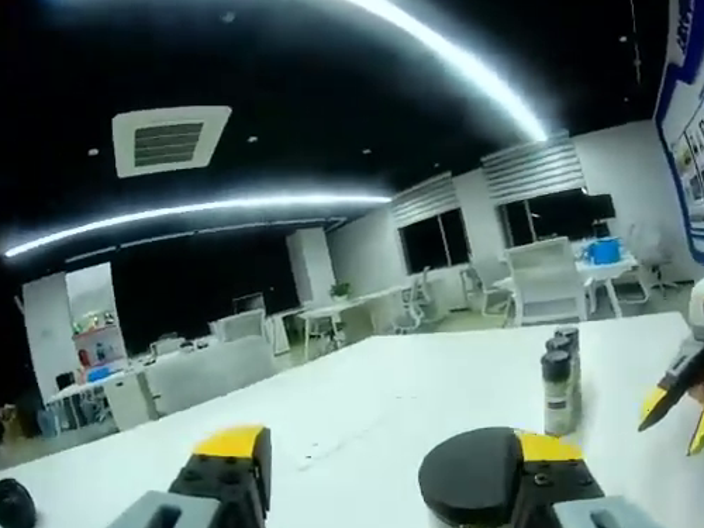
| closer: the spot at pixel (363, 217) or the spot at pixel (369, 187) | the spot at pixel (369, 187) |
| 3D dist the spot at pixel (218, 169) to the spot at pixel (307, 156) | 1.02 meters |
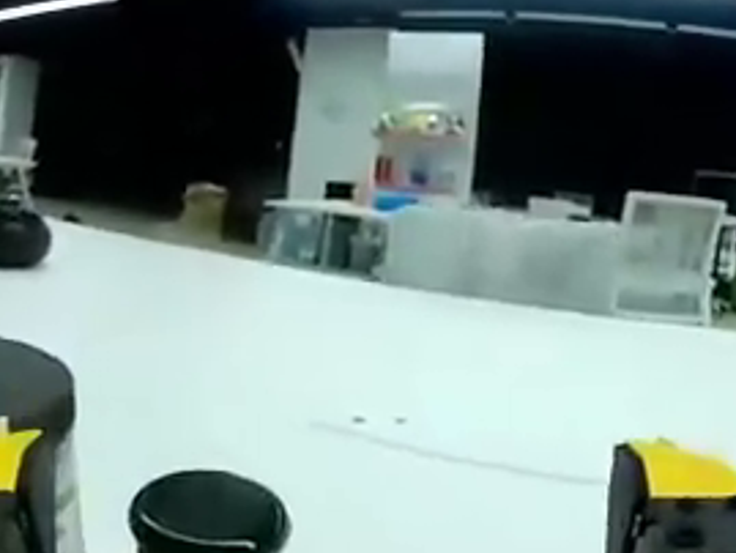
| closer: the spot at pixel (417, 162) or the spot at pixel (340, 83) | the spot at pixel (417, 162) |
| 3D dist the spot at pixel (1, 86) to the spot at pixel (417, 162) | 3.86 meters |
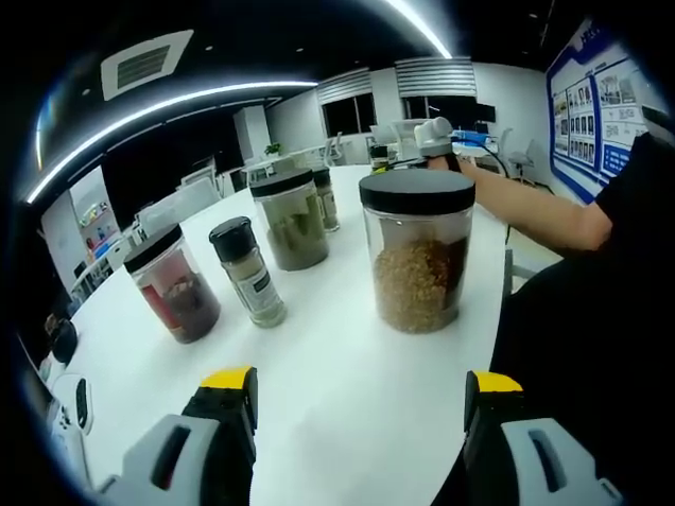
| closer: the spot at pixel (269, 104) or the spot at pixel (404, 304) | the spot at pixel (404, 304) |
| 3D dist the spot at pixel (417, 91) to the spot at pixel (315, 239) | 4.56 meters |
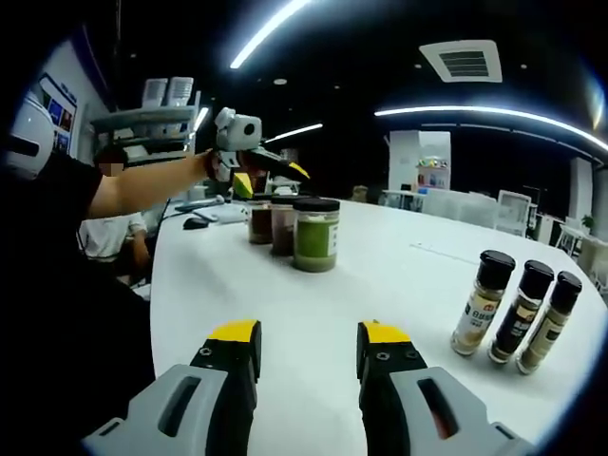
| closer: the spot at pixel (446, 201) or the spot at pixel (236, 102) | the spot at pixel (446, 201) |
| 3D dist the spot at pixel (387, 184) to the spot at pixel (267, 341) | 5.96 meters |
